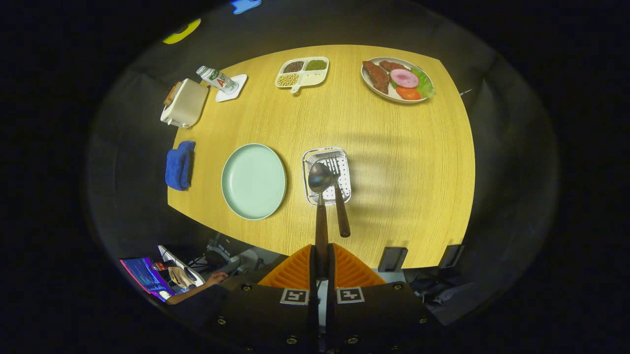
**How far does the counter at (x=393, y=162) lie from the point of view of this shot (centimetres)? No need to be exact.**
32 centimetres

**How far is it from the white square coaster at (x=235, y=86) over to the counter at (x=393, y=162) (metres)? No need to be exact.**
0.60 metres

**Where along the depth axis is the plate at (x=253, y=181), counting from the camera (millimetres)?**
400 millimetres

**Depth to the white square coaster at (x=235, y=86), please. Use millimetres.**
424 millimetres

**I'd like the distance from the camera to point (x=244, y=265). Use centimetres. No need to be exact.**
126 centimetres

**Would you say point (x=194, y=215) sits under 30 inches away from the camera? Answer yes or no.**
yes

